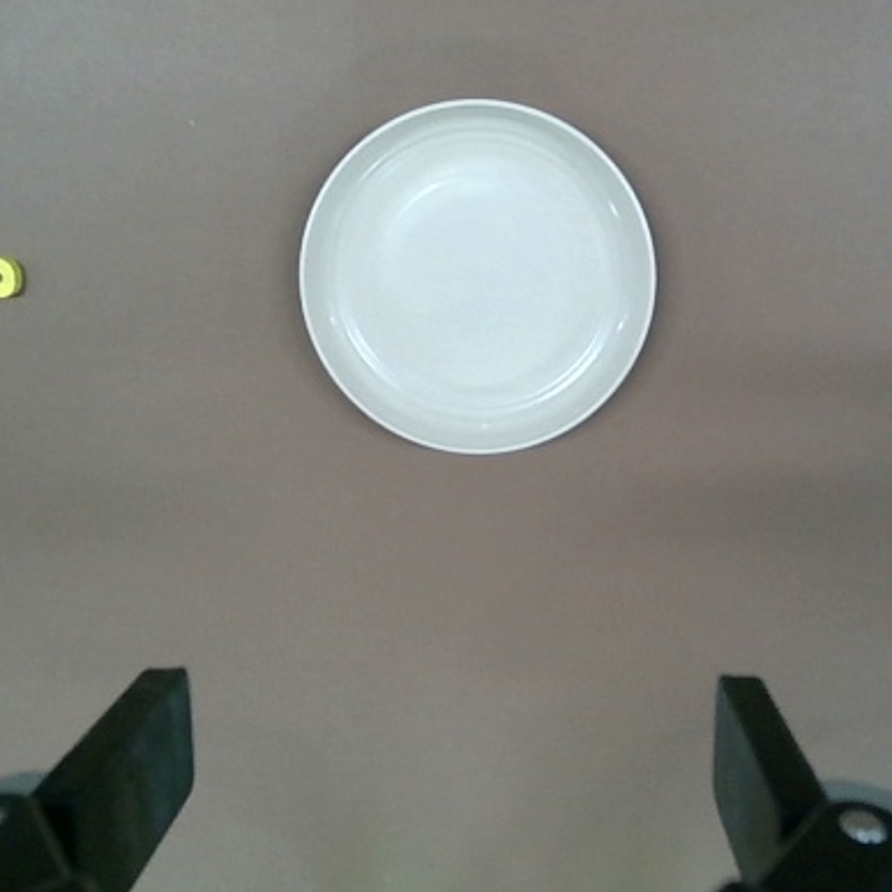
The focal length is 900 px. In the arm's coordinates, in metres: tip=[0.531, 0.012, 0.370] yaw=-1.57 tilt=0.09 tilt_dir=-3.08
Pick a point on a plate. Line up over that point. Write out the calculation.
Plate: at (480, 268)
Spot straight below the gripper: (491, 341)
Gap right in the image ≈ -0.006 m
Gap up in the image ≈ 0.043 m
Image right, in the arm's axes = (cos(yaw), sin(yaw)) = (cos(-1.57), sin(-1.57)) = (0.001, -1.000)
Image up, in the arm's axes = (-sin(yaw), cos(yaw)) = (1.000, 0.001)
Move = gap right × image right + gap up × image up = -0.006 × (0.001, -1.000) + 0.043 × (1.000, 0.001) = (0.043, 0.006) m
Goal = tip + move = (0.531, 0.012) + (0.043, 0.006) = (0.574, 0.018) m
Length of the move = √(0.043² + 0.006²) = 0.043 m
Lined up before moving (within 0.02 m)? 0.043 ≥ 0.02, so no
